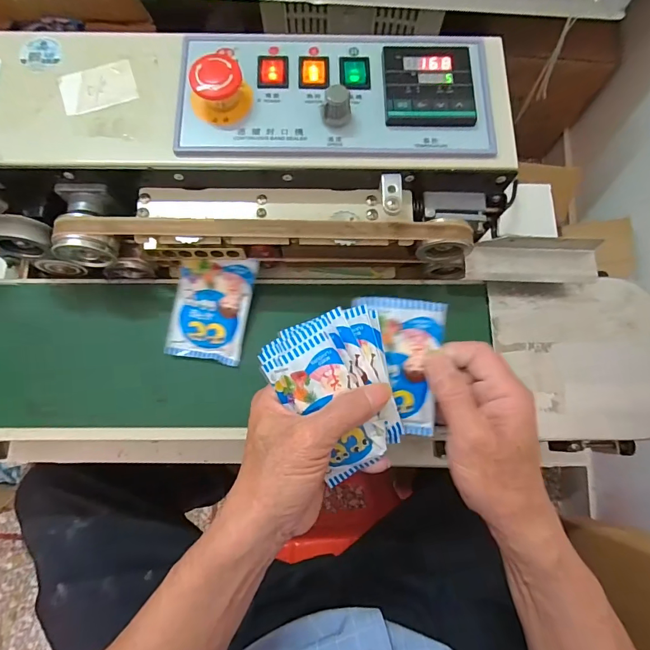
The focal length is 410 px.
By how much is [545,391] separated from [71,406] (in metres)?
0.457

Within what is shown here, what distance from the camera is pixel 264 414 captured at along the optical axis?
28.7cm

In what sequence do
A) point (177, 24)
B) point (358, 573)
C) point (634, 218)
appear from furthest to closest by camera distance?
point (177, 24) > point (634, 218) > point (358, 573)

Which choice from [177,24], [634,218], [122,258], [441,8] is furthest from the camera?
[177,24]

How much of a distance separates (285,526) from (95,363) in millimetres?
286

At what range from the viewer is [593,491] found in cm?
107.4

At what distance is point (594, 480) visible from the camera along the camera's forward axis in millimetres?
1070

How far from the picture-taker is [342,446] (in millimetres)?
291

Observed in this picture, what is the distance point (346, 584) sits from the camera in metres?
0.468

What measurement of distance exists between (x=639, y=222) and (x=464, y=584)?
3.060ft

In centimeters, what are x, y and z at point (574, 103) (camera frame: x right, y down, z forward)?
(73.3, -65.2, 120.4)

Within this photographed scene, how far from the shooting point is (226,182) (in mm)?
334

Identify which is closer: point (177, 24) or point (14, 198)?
point (14, 198)

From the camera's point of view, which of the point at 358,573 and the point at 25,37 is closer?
the point at 25,37

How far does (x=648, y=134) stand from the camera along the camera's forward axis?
928 millimetres

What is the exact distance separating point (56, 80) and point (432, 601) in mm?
608

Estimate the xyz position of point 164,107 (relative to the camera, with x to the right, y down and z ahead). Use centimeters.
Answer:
(-13.0, -17.6, 33.0)

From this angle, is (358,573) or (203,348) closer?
(203,348)

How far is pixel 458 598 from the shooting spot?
1.423ft

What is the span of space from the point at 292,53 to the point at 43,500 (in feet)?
1.990

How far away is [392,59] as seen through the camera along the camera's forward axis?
334 mm

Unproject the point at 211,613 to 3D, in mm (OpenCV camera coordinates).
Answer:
(-72, 182, 259)
